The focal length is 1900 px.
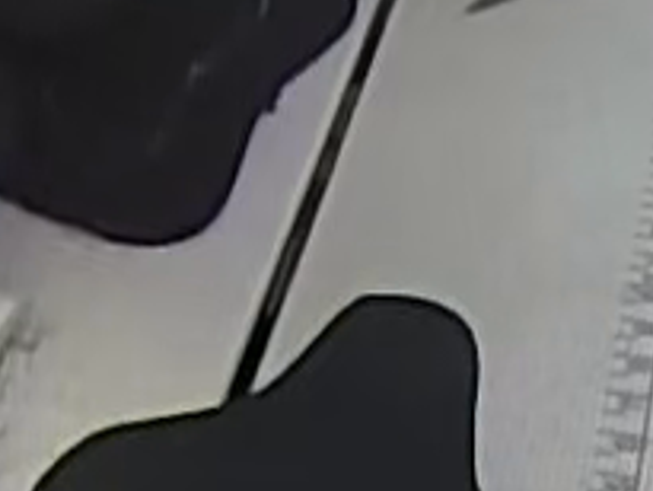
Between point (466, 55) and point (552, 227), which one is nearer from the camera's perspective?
point (552, 227)

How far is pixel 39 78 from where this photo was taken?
0.377 m

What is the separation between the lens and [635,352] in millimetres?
357

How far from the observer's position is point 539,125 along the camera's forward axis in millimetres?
408

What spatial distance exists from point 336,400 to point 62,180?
0.338 feet

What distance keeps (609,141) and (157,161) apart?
0.097 metres

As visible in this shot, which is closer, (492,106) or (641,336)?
(641,336)

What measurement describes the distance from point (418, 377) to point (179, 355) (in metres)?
0.075

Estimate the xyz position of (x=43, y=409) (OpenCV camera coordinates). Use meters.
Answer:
(-0.048, 0.028, 0.335)

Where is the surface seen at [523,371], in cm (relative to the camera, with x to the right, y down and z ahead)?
(3.7, 2.3, 35.2)

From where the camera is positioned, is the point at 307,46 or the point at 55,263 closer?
the point at 55,263

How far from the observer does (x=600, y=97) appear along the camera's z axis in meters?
0.419

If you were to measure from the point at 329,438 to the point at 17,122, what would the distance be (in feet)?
0.392

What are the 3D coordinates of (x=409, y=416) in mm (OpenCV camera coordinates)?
(12, 26, 286)

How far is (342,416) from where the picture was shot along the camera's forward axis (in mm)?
286

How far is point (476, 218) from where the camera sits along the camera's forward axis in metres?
0.382

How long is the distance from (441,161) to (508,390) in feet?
0.224

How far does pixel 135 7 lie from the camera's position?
0.412 metres

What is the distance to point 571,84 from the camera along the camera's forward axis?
421 mm

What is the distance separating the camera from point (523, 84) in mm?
420
